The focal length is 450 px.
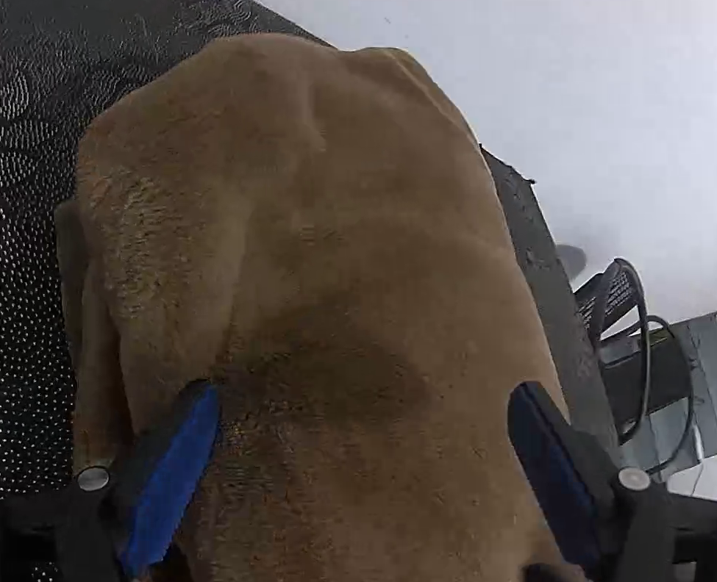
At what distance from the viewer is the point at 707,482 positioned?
2500 mm

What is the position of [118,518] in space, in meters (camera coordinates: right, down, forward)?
(-0.043, 0.042, 0.065)

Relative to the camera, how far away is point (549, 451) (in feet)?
0.29

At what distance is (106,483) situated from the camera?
70 millimetres

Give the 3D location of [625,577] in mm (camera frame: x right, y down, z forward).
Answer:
(40, 45, 49)

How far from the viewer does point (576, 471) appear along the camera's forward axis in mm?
77

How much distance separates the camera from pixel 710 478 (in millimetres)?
2479

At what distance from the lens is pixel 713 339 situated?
246.8cm

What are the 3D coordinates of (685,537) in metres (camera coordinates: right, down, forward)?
(0.058, 0.047, 0.055)

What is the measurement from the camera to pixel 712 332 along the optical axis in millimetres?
2475

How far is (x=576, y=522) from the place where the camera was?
7.2 cm

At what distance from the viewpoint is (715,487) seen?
2447 mm
